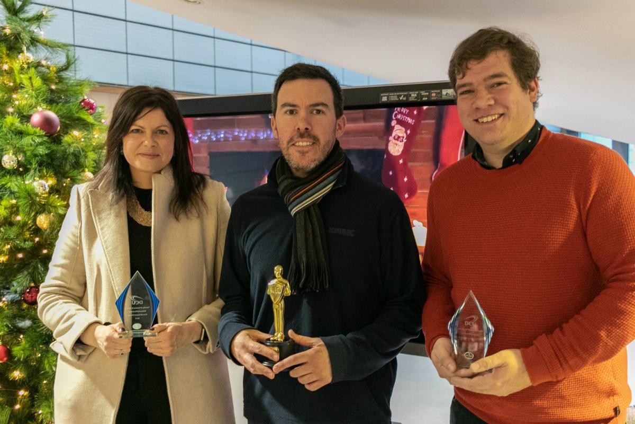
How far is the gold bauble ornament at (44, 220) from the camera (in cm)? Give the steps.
Edges: (35, 220), (52, 220)
Real span ≈ 8.7 cm
Span in pixels = 52 - 35 = 17 px
Focal length ≈ 590 px
Distance = focal length × real span / span in pixels = 590 × 8.7 / 17 = 301.9 cm
